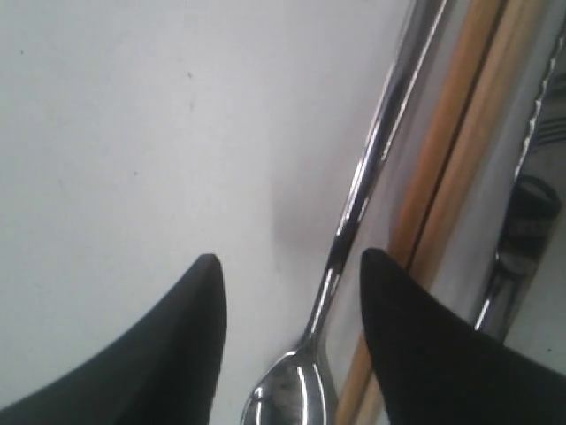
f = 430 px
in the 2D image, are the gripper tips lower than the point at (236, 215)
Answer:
Yes.
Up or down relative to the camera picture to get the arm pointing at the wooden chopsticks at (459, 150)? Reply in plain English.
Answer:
In my own camera frame, to point at the wooden chopsticks at (459, 150) I have to go up.
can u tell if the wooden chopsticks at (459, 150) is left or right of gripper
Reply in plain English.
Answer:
The wooden chopsticks at (459, 150) is positioned to the gripper's right.
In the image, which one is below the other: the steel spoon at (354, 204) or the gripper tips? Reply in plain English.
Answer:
In the image, the gripper tips are below the steel spoon at (354, 204).
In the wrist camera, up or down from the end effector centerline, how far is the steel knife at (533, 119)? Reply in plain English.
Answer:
To bring the jaws onto the steel knife at (533, 119) vertically in the wrist view, the gripper should travel 5.2 cm up.
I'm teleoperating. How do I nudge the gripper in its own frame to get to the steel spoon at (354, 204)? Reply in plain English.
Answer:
In the end effector's own frame, reaching the steel spoon at (354, 204) takes a move of 2.1 cm right, 2.4 cm up and 2.5 cm forward.
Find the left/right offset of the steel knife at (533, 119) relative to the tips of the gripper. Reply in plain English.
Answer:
Compared with the fingertips, the steel knife at (533, 119) sits off to the side by 6.3 cm right.
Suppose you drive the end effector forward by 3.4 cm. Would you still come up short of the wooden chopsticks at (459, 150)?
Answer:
No.
